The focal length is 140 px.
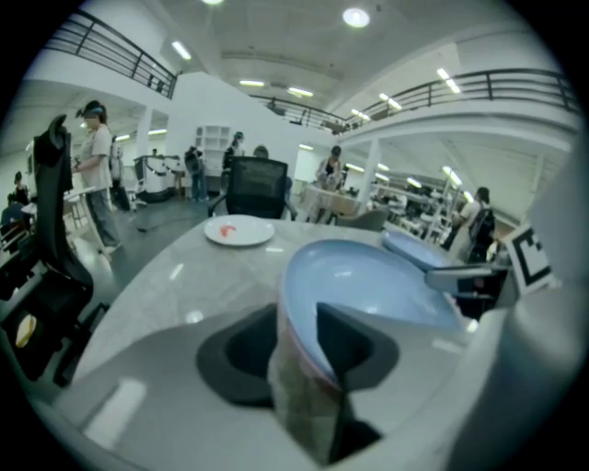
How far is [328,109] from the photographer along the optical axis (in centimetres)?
536.1

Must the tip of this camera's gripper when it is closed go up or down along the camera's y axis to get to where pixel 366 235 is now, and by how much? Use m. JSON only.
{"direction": "up", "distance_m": 0.056}

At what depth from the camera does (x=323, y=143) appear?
4.611 meters

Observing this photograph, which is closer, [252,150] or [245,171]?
[245,171]

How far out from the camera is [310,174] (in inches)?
214.50

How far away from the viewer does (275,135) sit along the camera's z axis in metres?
3.155

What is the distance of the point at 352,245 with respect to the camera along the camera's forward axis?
0.189m

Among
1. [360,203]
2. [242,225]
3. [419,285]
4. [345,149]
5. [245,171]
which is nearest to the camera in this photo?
[419,285]

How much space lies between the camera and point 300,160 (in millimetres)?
5151

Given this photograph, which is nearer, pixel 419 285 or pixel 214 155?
pixel 419 285

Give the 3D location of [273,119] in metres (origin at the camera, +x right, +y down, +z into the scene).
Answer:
(-0.569, -3.070, 2.942)

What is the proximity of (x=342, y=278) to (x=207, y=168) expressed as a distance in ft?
13.064

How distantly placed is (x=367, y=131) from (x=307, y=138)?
7.296ft

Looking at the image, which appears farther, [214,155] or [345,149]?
[345,149]

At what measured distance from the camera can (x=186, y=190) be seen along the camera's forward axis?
280.1 cm

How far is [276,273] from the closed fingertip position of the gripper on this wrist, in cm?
10.5

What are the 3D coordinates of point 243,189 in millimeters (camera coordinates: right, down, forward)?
(-409, -368, 1016)

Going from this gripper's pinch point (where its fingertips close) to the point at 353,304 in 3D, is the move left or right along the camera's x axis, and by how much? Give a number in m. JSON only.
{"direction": "right", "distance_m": 0.061}

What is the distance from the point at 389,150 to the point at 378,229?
415.5cm

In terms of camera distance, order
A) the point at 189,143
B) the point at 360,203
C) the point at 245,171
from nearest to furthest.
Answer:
1. the point at 245,171
2. the point at 360,203
3. the point at 189,143

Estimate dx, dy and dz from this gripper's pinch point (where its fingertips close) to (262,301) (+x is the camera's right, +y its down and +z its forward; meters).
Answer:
(-0.048, 0.026, 0.049)

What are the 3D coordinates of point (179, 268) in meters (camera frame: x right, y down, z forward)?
(-0.171, 0.047, 0.168)

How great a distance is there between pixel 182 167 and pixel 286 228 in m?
4.065

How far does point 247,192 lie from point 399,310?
3.660 feet

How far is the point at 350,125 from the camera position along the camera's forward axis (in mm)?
4496

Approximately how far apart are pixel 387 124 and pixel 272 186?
3.275 m

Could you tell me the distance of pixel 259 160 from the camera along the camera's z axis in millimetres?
1026
